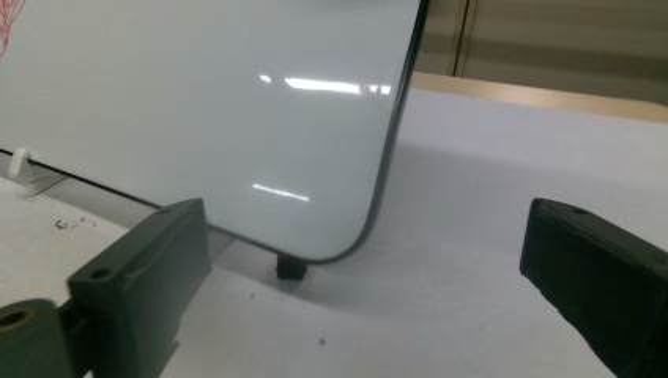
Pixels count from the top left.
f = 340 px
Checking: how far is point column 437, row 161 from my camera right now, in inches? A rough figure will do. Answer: 11 in from the camera.
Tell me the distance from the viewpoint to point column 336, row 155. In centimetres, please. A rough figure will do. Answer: Somewhere near 17 cm.
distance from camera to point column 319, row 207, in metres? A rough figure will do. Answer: It's about 0.17 m away.
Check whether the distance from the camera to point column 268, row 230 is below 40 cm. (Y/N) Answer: Y
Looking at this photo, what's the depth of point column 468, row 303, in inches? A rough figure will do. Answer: Somewhere near 7 in.
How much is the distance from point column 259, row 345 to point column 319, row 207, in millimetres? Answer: They're about 75 mm apart.
